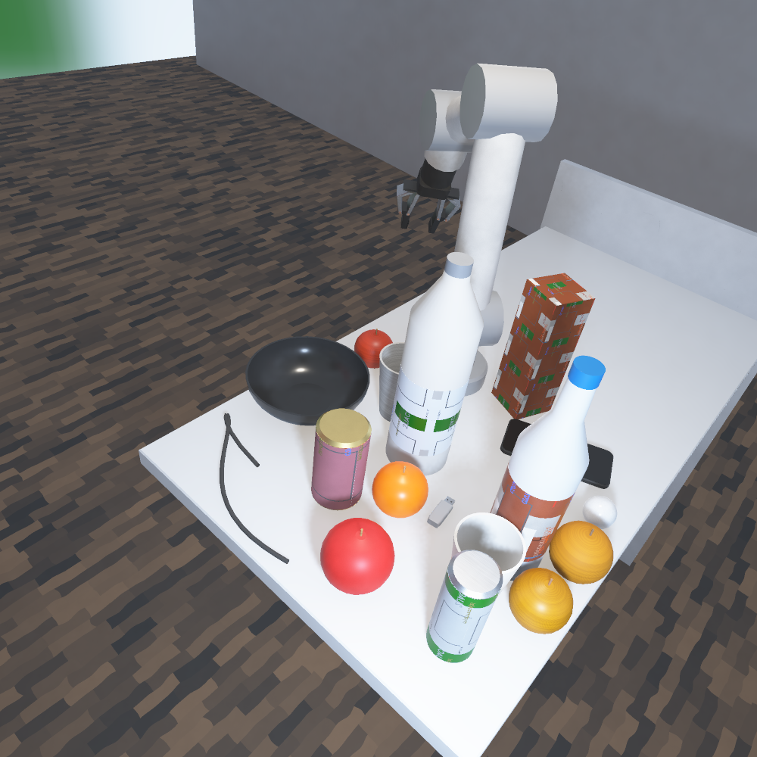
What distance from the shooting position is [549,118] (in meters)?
0.763

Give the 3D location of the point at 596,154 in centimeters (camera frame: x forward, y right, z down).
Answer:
(290.6, 100.8, -103.9)

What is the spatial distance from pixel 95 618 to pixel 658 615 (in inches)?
56.56

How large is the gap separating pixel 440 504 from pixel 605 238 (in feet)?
2.935

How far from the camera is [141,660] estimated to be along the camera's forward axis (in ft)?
4.703

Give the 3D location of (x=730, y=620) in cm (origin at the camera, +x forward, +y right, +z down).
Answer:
(169.6, 95.0, 65.4)

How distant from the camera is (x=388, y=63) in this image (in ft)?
11.770

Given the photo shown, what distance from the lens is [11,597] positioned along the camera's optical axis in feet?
4.952

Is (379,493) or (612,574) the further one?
(612,574)

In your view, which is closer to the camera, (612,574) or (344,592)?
(344,592)

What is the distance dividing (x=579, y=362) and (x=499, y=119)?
1.124 feet

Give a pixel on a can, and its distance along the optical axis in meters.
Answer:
(340, 458), 0.729 meters

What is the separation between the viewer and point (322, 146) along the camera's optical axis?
3.973 metres

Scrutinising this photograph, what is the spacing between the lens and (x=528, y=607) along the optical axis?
0.667 metres

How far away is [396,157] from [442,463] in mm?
3300

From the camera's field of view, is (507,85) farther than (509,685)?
Yes

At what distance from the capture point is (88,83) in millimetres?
4354

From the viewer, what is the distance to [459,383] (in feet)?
2.493
